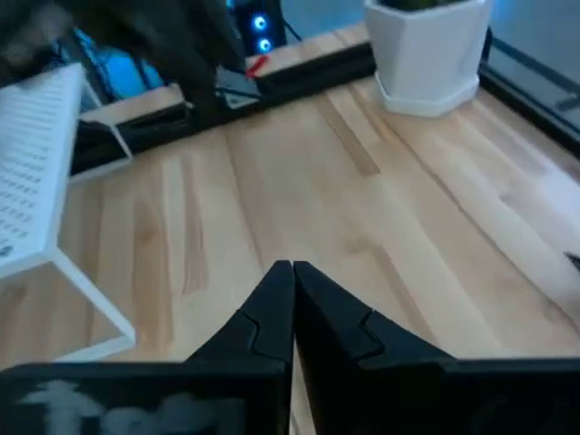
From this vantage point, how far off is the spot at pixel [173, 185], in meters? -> approximately 0.518 m
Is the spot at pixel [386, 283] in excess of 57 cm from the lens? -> no
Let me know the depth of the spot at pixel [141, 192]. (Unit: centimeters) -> approximately 52.0 cm
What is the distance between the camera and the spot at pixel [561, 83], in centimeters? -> approximately 183.5 cm
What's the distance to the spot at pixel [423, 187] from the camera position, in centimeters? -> approximately 43.9 cm
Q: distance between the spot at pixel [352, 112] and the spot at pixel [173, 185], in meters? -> approximately 0.266 m
